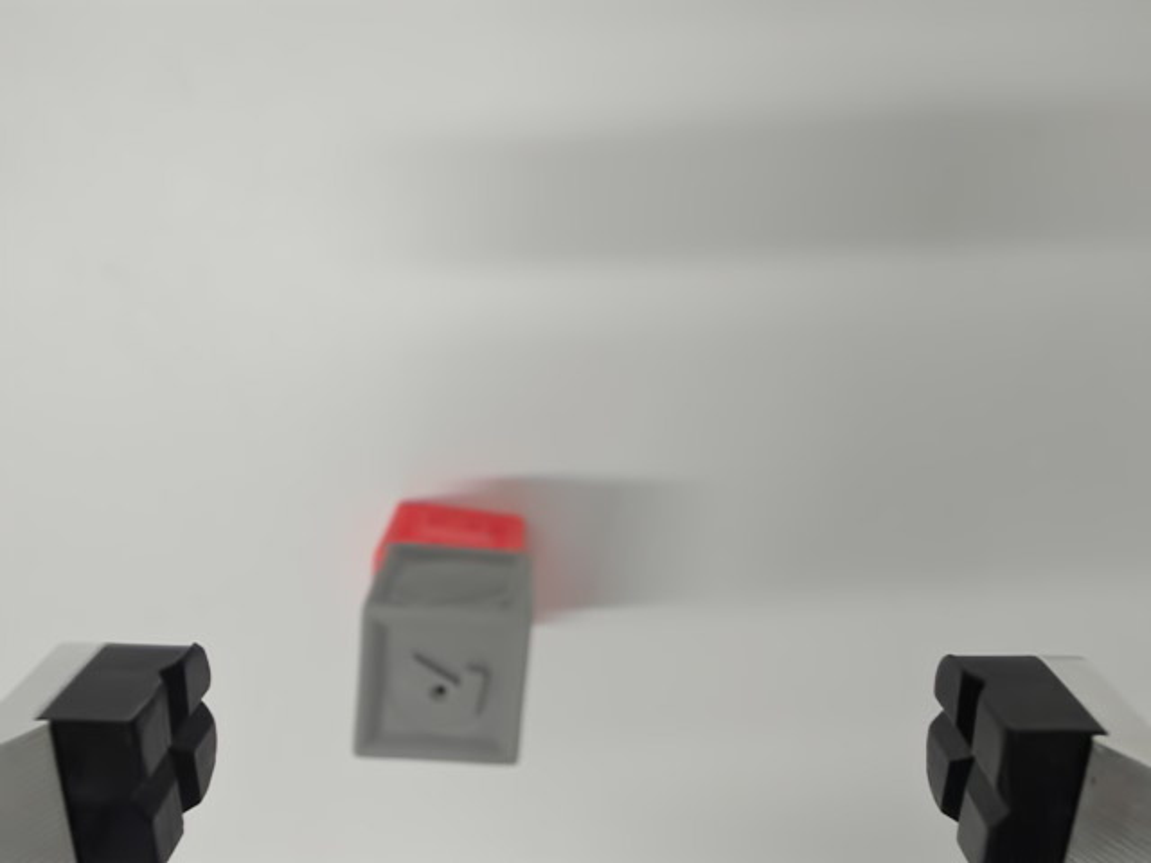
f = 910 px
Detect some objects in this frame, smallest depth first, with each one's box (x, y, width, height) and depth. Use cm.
gray cube: [354, 545, 178, 217], 28.8 cm
red block: [374, 502, 153, 68], 36.7 cm

